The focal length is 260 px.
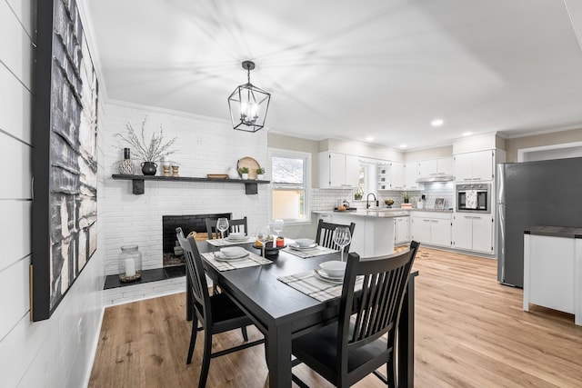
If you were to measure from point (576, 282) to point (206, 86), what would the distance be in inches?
169

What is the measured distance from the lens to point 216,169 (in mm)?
4148

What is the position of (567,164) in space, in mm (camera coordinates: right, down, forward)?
(3265, -343, 3082)

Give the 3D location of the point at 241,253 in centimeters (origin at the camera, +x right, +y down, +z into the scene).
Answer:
(-36, 43, 192)

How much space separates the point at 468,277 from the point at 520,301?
89 centimetres

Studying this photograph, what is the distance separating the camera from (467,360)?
6.56ft

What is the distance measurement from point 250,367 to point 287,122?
3.50 m

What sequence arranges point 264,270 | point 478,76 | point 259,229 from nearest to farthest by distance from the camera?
point 264,270 < point 259,229 < point 478,76

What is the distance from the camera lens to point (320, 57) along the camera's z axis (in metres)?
2.34

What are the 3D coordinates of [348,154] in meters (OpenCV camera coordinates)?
(1.25, -0.87, 5.68)

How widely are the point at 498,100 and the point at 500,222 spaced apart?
1662 millimetres

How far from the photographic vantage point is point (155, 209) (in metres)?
3.64

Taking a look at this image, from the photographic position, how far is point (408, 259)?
1.30 m

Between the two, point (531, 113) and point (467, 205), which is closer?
point (531, 113)

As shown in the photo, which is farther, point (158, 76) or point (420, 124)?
point (420, 124)

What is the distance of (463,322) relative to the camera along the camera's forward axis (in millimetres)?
2590

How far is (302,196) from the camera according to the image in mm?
5430

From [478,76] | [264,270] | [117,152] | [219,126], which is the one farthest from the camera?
[219,126]

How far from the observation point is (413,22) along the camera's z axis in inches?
73.4

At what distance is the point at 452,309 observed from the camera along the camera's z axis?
287 cm

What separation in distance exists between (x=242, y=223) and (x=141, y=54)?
192cm

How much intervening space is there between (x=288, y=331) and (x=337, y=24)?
200cm

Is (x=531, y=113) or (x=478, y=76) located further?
(x=531, y=113)
